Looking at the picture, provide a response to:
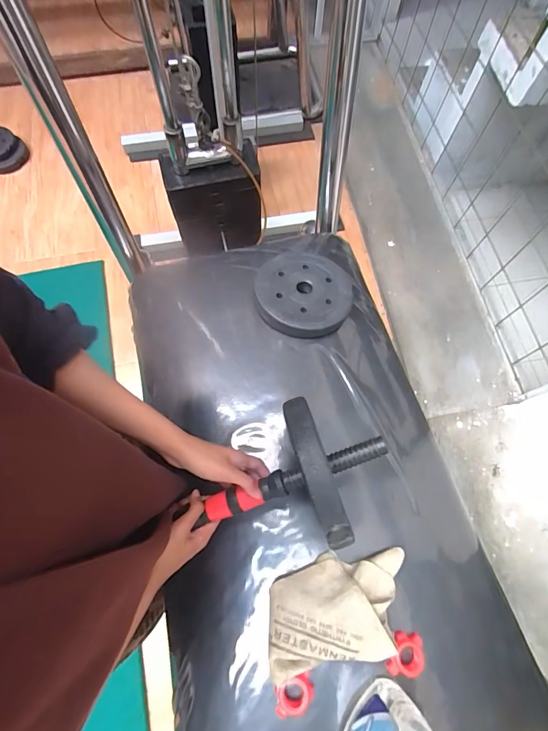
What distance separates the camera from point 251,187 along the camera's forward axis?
82.4 centimetres

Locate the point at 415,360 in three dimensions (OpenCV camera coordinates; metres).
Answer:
(0.490, -0.025, 1.301)

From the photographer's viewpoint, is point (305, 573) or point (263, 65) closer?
point (305, 573)

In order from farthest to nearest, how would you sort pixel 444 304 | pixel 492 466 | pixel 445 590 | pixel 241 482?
pixel 444 304, pixel 492 466, pixel 445 590, pixel 241 482

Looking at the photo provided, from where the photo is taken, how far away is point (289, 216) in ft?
4.64

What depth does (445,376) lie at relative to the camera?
4.154 ft

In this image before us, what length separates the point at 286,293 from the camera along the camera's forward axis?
0.63 meters

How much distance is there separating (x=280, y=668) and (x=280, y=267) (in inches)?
21.79

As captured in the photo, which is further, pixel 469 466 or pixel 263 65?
pixel 263 65

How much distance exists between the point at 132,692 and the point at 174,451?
41.03 inches

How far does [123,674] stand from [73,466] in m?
1.20

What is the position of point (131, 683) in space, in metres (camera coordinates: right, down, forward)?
(-0.386, 0.854, 1.078)

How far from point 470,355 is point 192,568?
113.1cm

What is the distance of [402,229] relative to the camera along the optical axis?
141.9 cm

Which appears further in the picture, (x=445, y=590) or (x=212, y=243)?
(x=212, y=243)

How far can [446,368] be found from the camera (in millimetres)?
1273

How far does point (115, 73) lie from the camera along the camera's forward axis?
1.61m

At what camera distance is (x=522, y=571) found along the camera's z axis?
3.439ft

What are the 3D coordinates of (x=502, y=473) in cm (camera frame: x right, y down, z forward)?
(67.6, 31.1, 113.2)

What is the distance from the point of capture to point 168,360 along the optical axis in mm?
704

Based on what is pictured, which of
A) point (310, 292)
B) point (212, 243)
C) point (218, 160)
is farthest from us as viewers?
point (212, 243)

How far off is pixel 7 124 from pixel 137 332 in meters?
1.62

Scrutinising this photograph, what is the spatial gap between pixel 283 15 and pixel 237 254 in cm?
194.7
